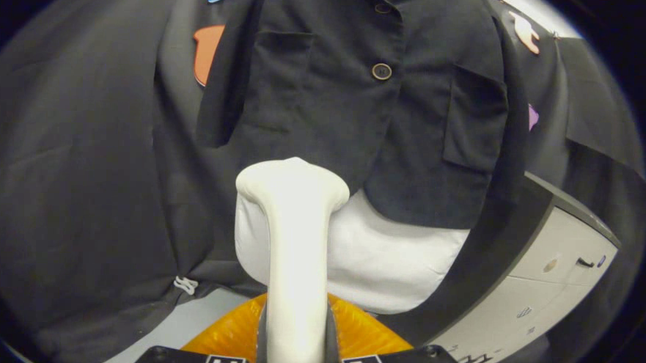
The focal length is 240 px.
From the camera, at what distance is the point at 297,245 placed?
0.123 meters

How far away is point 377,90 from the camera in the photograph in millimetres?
254

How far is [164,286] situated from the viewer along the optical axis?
90.2 cm

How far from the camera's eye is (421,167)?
0.268 meters

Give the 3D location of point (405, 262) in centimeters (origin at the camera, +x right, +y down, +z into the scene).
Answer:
(11.5, 12.1, 28.8)

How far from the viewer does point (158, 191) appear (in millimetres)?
778

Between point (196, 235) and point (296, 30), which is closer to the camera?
point (296, 30)

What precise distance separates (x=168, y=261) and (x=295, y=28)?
1.198 m

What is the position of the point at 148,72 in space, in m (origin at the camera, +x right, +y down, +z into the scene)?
(-0.567, -0.451, 0.544)

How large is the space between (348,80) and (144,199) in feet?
2.885

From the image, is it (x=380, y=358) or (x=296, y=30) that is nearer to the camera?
(x=380, y=358)

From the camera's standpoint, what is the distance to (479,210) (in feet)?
0.898

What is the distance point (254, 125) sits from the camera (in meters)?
0.285

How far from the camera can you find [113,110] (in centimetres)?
48.0

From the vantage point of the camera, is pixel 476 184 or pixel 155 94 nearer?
pixel 476 184

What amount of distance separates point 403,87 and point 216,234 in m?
1.038

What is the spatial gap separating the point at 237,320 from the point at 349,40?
1.083 ft
